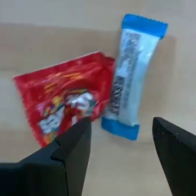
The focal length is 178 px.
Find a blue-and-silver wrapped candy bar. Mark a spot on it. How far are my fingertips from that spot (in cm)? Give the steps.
Where the fingertips would meet: at (127, 126), depth ≈ 10.9 cm
Blue-and-silver wrapped candy bar: at (131, 82), depth ≈ 13.1 cm
Ahead = object depth − fingertip depth = 13.1 − 10.9 = 2.2 cm
Right of the fingertips ≈ 0.5 cm
Down from the fingertips ≈ -2.9 cm
Total distance = √(ahead² + right² + down²) = √(2.2² + 0.5² + (-2.9)²) = 3.7 cm
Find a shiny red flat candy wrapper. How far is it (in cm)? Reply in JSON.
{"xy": [64, 101], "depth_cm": 13.6}
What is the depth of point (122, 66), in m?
0.133
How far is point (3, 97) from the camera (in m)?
0.150
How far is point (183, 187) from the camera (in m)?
0.074
